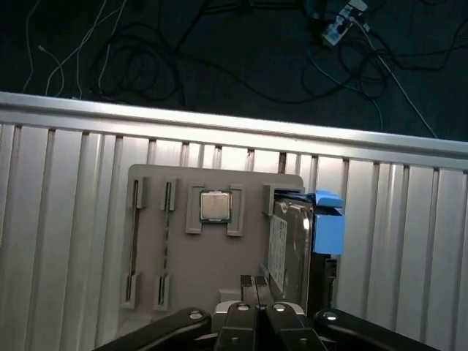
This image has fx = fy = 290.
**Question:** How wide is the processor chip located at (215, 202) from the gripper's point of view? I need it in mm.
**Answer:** About 34 millimeters

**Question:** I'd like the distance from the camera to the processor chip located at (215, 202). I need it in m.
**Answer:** About 0.33 meters

